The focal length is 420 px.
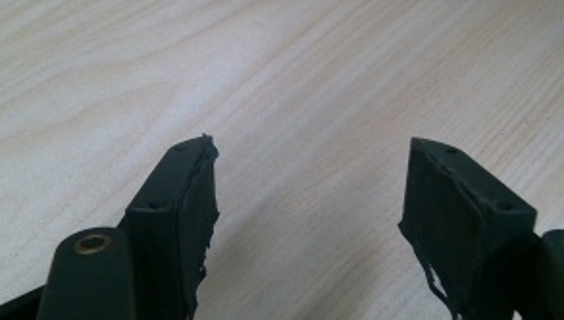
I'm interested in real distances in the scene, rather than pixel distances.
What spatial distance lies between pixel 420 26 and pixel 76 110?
0.128 metres

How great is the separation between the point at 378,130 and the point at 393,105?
0.039 ft

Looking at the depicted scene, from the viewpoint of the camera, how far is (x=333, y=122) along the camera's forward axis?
0.140 meters

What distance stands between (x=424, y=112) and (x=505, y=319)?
0.084 metres

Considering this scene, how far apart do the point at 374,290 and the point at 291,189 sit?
1.46 inches

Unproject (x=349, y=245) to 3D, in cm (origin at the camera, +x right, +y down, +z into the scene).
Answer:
(2.0, 2.5, 12.3)

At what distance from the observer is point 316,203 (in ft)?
0.418

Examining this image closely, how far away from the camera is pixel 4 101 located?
5.23 inches

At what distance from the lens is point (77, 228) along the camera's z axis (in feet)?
0.388

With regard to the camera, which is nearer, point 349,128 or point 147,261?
point 147,261

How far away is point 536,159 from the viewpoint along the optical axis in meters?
0.140

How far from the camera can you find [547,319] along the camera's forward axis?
6.3 centimetres

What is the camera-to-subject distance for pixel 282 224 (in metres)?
0.124

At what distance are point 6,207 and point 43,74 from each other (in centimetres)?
4.6

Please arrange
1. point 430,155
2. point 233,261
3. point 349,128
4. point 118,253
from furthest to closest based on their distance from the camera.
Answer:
point 349,128 > point 233,261 > point 430,155 > point 118,253

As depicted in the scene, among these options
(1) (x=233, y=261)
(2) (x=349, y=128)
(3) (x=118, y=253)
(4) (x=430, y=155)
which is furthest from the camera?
(2) (x=349, y=128)

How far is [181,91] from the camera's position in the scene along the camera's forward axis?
140 millimetres

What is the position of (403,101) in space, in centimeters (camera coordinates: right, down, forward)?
(4.2, -2.0, 14.5)

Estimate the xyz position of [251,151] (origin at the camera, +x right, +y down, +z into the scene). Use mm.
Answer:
(-10, -3, 133)

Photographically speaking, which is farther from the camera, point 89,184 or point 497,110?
point 497,110

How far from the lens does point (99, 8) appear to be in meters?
0.151

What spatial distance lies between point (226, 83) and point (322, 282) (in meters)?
0.072

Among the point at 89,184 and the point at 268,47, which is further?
the point at 268,47
